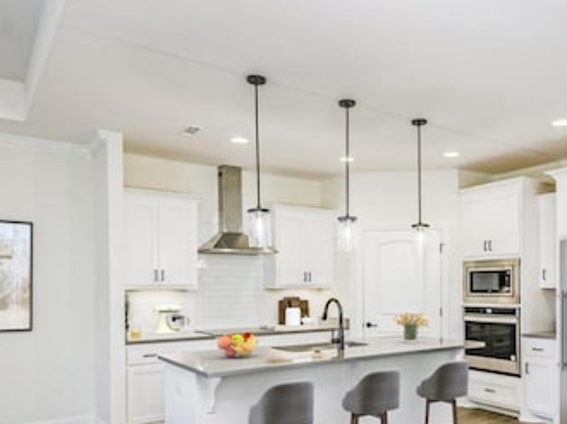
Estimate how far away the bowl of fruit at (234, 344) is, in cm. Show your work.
Edge pixels: (217, 346), (256, 343)
Real size ≈ 26.7 cm
Size in the image = √((256 − 217)² + (346 − 343)²) = 39 px
Focal length ≈ 540 px
Depth = focal length × real size ÷ size in the image = 540 × 26.7 ÷ 39 = 369.7 cm
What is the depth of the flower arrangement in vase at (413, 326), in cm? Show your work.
Edge pixels: (396, 321), (427, 321)
Real size ≈ 26.7 cm
Size in the image = 427 − 396 = 31 px
Depth = focal length × real size ÷ size in the image = 540 × 26.7 ÷ 31 = 465.1 cm
